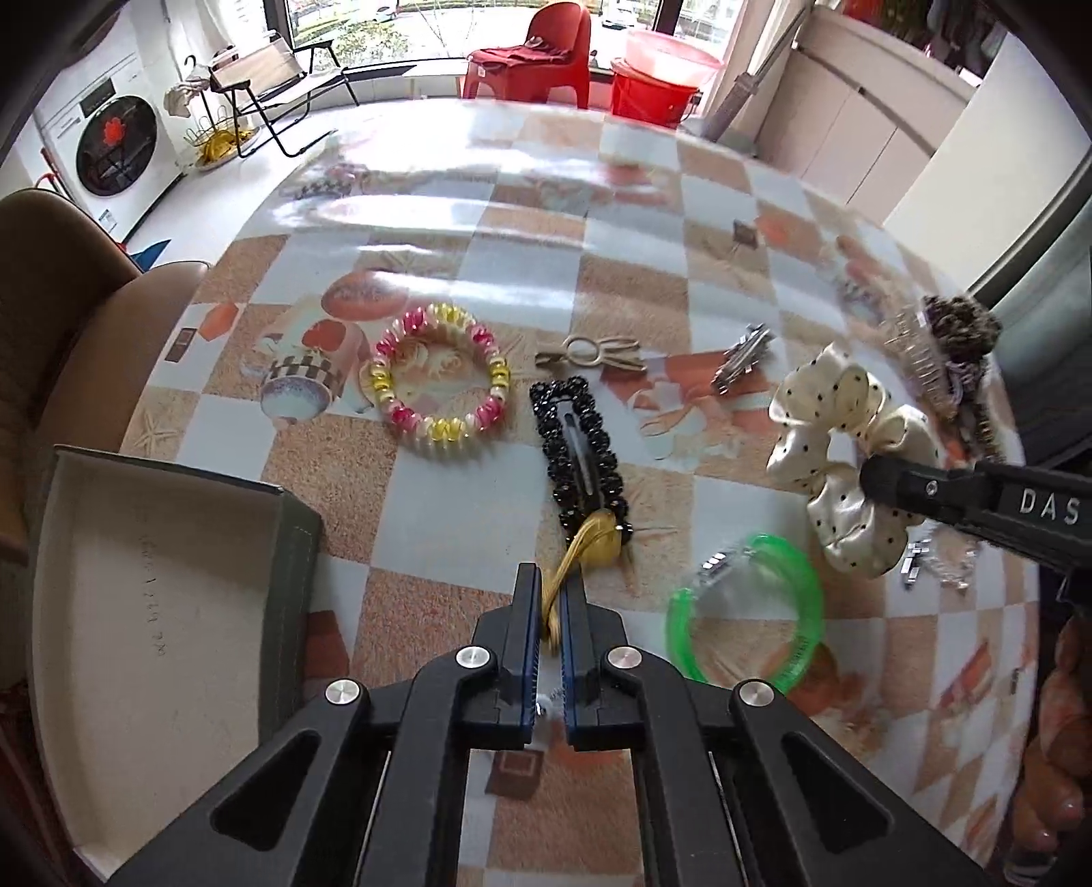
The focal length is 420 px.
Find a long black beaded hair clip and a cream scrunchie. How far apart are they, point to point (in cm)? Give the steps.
Long black beaded hair clip: at (581, 469), depth ≈ 17.4 cm
Cream scrunchie: at (828, 396), depth ≈ 15.2 cm
Difference in the image plane ≈ 11.2 cm
Depth difference = 17.4 - 15.2 = 2.2 cm
Total distance = √(difference in the image plane² + depth difference²) = √(11.2² + 2.2²) = 11.4 cm
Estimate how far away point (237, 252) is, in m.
0.21
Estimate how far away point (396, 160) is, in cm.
25.1
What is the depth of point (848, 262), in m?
0.27
